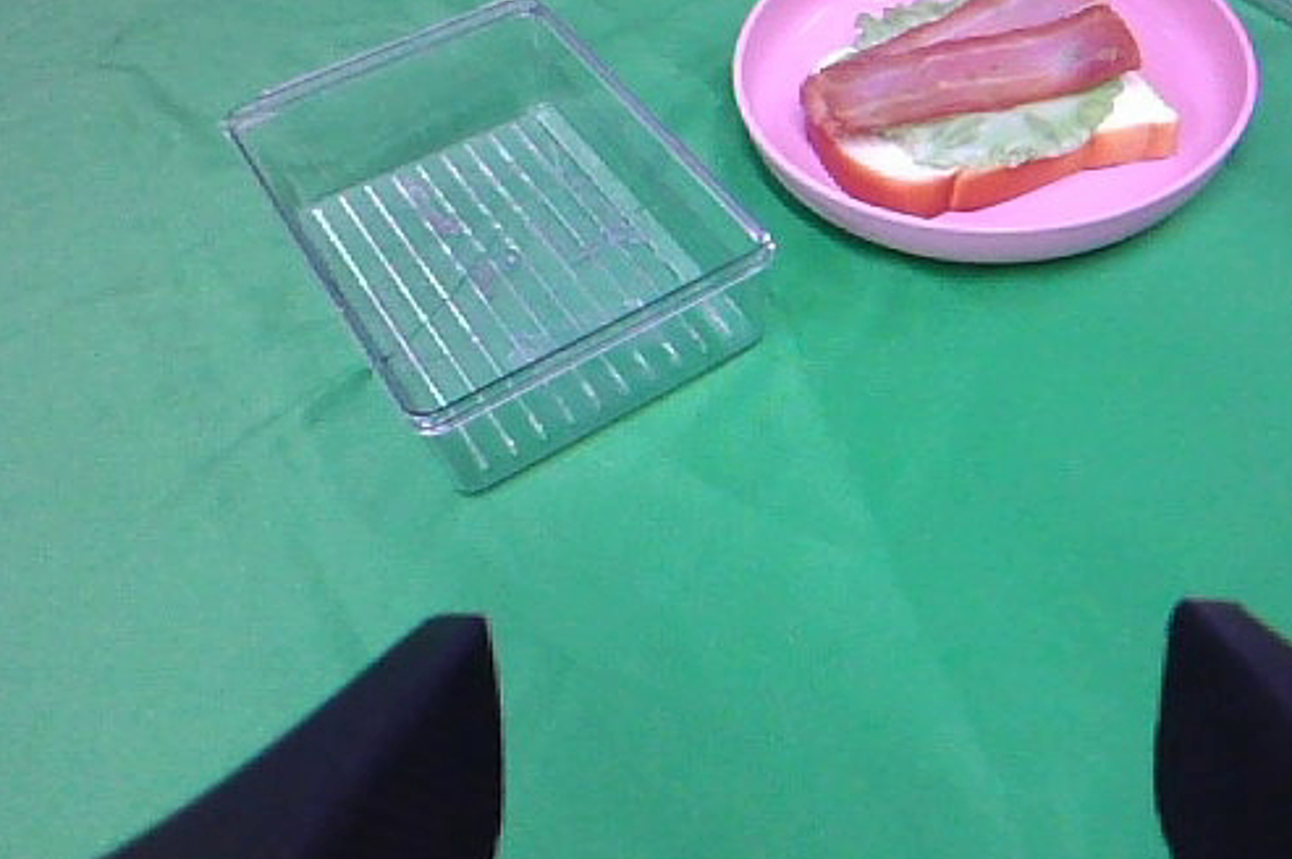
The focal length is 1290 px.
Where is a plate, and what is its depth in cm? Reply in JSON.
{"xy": [1198, 51], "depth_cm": 54.6}
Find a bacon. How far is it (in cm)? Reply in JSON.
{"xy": [1075, 51], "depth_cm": 52.2}
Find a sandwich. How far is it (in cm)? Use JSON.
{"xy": [965, 100], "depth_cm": 51.1}
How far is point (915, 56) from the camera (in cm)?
52.6
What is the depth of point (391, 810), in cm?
9.3
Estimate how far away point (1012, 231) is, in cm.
46.7
